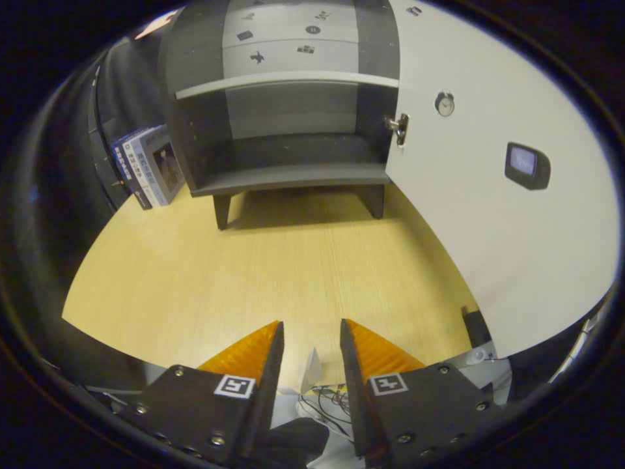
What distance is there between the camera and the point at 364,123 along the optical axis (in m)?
0.52

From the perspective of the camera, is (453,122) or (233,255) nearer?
(453,122)

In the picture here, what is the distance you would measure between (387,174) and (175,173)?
1.885 feet

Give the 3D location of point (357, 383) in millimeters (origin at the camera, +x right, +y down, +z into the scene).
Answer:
(20, 74, 70)

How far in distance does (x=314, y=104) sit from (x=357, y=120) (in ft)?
0.48

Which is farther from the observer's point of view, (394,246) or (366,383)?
(394,246)

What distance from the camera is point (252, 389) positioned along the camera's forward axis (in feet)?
0.19

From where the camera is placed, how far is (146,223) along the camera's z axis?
0.46 metres

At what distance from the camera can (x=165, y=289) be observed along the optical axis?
1.053 ft

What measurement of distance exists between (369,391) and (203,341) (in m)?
0.30

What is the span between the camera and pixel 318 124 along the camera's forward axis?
0.61 m

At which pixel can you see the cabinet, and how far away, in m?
[282,130], 0.614 m

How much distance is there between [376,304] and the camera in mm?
318

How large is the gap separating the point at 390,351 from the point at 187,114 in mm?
420

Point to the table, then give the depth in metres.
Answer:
(282, 274), 0.362 metres

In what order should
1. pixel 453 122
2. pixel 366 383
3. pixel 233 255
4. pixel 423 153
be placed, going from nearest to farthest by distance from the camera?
pixel 366 383, pixel 453 122, pixel 423 153, pixel 233 255

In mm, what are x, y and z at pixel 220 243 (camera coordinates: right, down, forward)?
(-190, 19, 412)

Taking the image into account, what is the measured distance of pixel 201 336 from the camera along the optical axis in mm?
265

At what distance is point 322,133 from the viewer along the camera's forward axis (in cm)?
61.1
